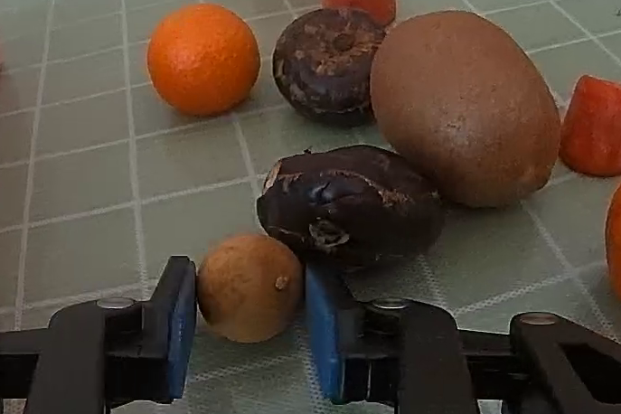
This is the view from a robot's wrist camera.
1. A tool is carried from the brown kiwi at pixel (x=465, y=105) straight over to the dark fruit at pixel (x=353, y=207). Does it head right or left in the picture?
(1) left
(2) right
1
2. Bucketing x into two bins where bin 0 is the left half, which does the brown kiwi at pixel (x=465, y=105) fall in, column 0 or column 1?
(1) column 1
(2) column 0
1
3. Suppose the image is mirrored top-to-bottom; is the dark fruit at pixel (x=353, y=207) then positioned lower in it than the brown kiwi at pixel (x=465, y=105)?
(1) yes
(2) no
2
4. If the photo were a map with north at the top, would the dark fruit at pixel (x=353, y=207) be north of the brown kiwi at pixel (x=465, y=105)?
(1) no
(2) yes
1
